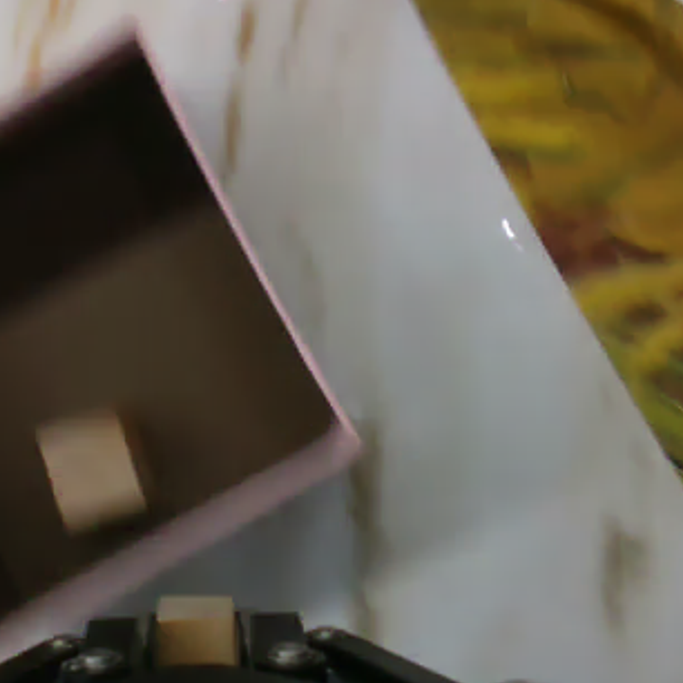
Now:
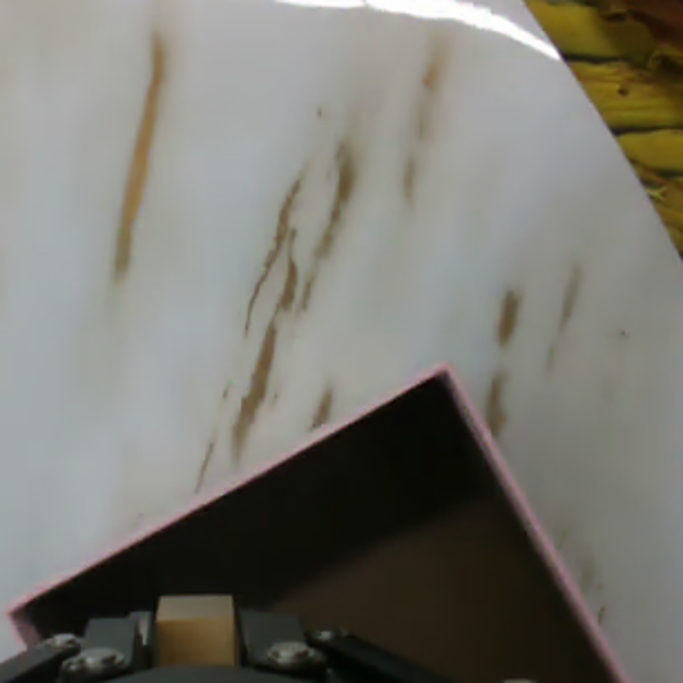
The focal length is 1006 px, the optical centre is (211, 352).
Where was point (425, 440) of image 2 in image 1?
[170, 155]
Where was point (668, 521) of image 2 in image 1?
[383, 223]
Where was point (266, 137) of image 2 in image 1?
out of view
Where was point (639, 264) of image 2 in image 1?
out of view
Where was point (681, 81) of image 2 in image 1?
out of view
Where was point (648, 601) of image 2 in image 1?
[364, 294]
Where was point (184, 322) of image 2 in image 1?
out of view
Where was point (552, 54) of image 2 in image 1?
out of view
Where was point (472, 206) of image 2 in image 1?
out of view
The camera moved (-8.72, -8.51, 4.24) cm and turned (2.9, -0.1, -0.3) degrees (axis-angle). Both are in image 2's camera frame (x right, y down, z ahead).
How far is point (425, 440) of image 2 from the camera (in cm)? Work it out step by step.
Same point in image 1: (170, 155)
Lens distortion: small
Corrected for the turn = (170, 155) rotated by (-2.9, 0.1, 0.3) degrees = (173, 207)
Parallax in x = 173 - 425 = -252 px
Pixels from centre = 173 - 211 = -38 px
Depth = (focal length * move right - pixels from centre * move ahead) / parallax = (1006 * (-8.72) - (-38) * 4.24) / (-252) = (-8772.32 - (-161.12)) / (-252) = -8611.2 / (-252) = 34.2 cm
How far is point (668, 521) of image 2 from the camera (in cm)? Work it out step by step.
Same point in image 1: (383, 223)
Lens distortion: small
Corrected for the turn = (383, 223) rotated by (-2.9, 0.1, 0.3) degrees = (384, 275)
Parallax in x = 384 - 668 = -284 px
Pixels from centre = 384 - 211 = 173 px
Depth = (focal length * move right - pixels from centre * move ahead) / parallax = (1006 * (-8.72) - 173 * 4.24) / (-284) = (-8772.32 - 733.52) / (-284) = -9505.84 / (-284) = 33.5 cm
